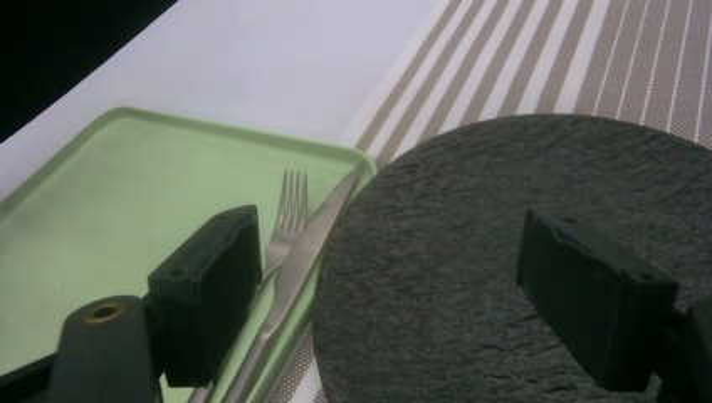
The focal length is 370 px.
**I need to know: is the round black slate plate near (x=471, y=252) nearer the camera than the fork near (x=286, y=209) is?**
yep

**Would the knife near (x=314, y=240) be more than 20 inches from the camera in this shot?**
nope

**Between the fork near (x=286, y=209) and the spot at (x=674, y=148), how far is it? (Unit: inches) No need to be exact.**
9 inches

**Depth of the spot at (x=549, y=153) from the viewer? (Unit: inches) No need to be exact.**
8 inches

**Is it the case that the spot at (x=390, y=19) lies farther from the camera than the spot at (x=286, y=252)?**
yep

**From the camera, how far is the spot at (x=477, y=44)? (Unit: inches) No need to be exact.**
12 inches

